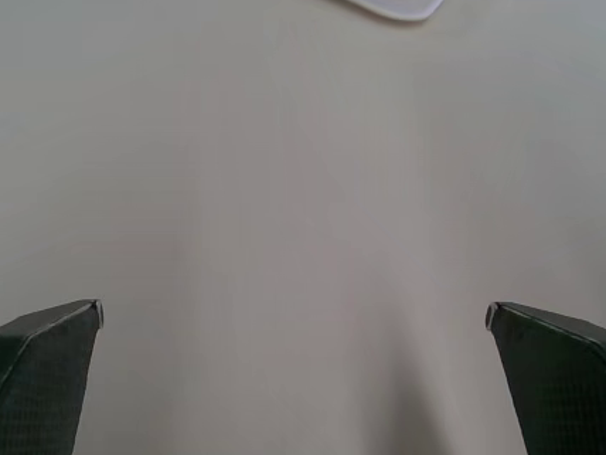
- Camera distance of pixel (416, 423)?
- It's about 12.0 centimeters away.
- So how far away from us is pixel (201, 339) in this picture?
- Looks like 11.9 centimeters.
- Distance of pixel (179, 440) from the lens?
- It's about 10.4 centimeters away.
- how far between pixel (173, 370) and pixel (183, 289)
- Best guess: 2.0 centimeters.
- What's the 3D distance pixel (416, 423) to pixel (242, 438)?
- 3.8 centimeters or so.
- Estimate the distance that separates pixel (333, 373) and pixel (179, 440).
- Around 3.7 centimeters.
